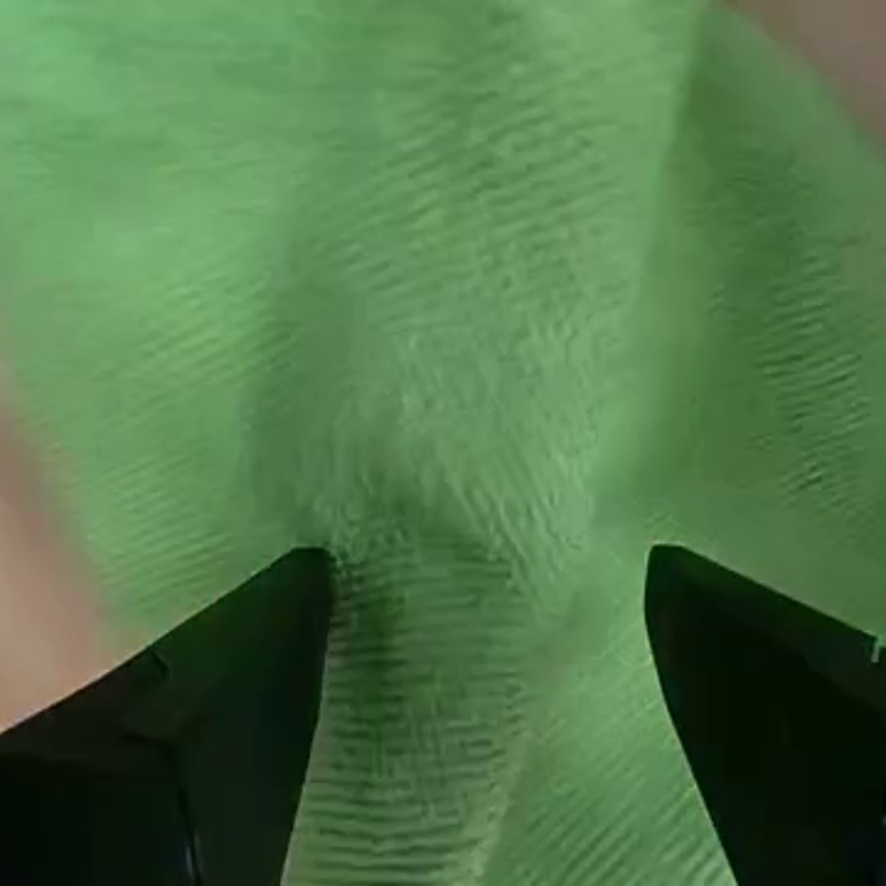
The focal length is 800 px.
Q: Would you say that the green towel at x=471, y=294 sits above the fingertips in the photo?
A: yes
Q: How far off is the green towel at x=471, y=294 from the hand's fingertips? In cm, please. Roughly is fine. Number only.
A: 4
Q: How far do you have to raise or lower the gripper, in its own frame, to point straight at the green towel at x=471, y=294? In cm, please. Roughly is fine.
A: up 4
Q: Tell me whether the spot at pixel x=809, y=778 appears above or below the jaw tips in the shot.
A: below
